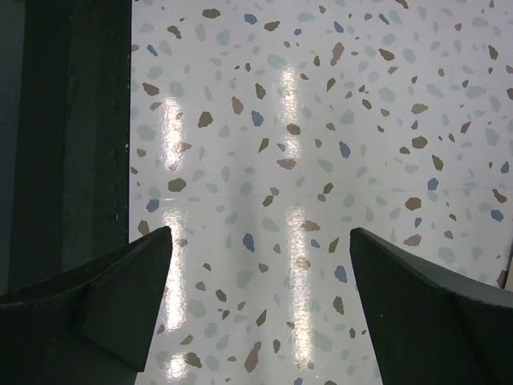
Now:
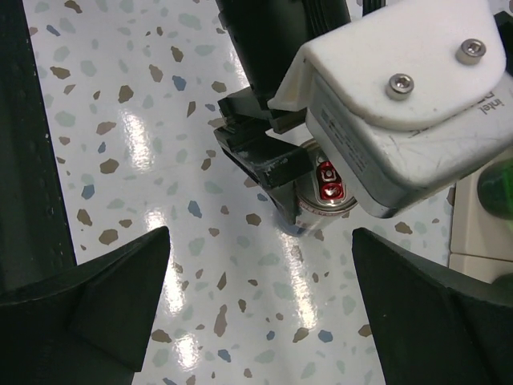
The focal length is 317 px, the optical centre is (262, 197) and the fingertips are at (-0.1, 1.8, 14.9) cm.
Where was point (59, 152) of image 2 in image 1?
[134, 163]
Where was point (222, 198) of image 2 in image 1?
[274, 235]
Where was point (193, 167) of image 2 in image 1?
[255, 201]
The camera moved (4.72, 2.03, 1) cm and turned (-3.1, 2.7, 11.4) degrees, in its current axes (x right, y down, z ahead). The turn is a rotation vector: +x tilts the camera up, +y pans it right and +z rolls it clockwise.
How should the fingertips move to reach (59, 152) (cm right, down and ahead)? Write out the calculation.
Same point in image 1: (134, 163)
Lens distortion: small
Without the rotation = (134, 163) rotated by (3.1, -2.7, -11.4) degrees = (110, 173)
Disparity in x = 110 − 59 = 51 px
Pixels from centre = 110 − 262 = -152 px
Depth = (focal length × move right − pixels from centre × move ahead) / disparity = (317 × 4.72 − (-152) × 1) / 51 = (1496.24 − (-152)) / 51 = 1648.24 / 51 = 32.3 cm
Right of the camera ≈ -21.0 cm
Down from the camera ≈ -4.6 cm
From the fingertips = (right, down, depth) − fingertips = (-21.0, -4.6, 32.3) − (-0.1, 1.8, 14.9) = (-20.9, -6.4, 17.4) cm
Would the fingertips close on that exact spot? no
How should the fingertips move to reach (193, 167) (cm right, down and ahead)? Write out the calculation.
Same point in image 1: (255, 201)
Lens distortion: small
Without the rotation = (255, 201) rotated by (3.1, -2.7, -11.4) degrees = (239, 187)
Disparity in x = 239 − 193 = 46 px
Pixels from centre = 239 − 262 = -23 px
Depth = (focal length × move right − pixels from centre × move ahead) / disparity = (317 × 4.72 − (-23) × 1) / 46 = (1496.24 − (-23)) / 46 = 1519.24 / 46 = 33.0 cm
Right of the camera = (x − centre x) × depth / focal length = (193 − 262) × 33.0 / 317 = -7.2 cm
Down from the camera = (y − centre y) × depth / focal length = (167 − 197) × 33.0 / 317 = -3.1 cm
From the fingertips = (right, down, depth) − fingertips = (-7.2, -3.1, 33.0) − (-0.1, 1.8, 14.9) = (-7.1, -4.9, 18.1) cm
Would the fingertips close on that exact spot? no
